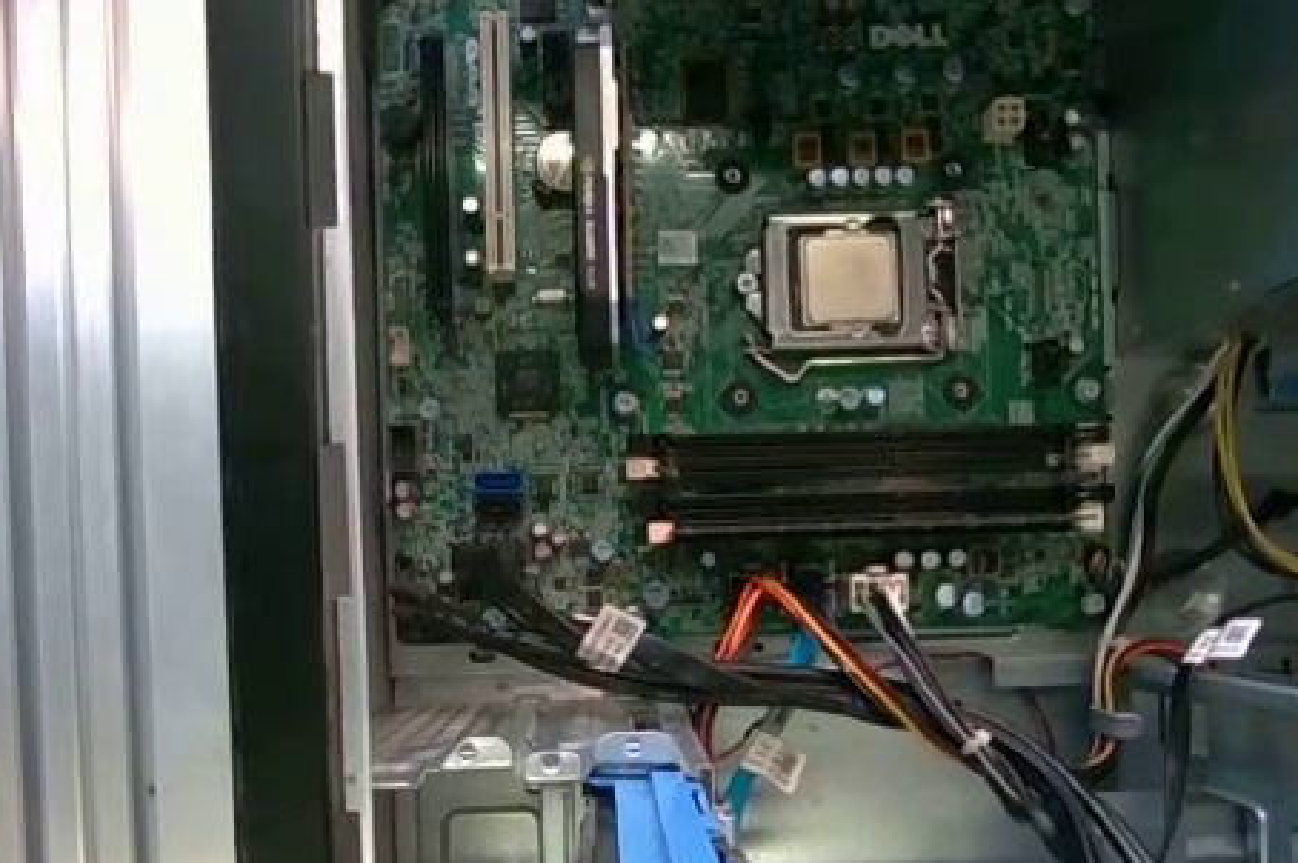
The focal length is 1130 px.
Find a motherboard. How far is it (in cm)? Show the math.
Location: (744, 227)
Edges: (382, 282), (1102, 269)
Size in pixels = √((1102 − 382)² + (282 − 269)²) = 720 px
Real size ≈ 24.4 cm
Distance = focal length × real size ÷ size in pixels = 1130 × 24.4 ÷ 720 = 38.3 cm
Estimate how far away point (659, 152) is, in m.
0.38
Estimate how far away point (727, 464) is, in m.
0.38
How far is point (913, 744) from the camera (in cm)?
40.2
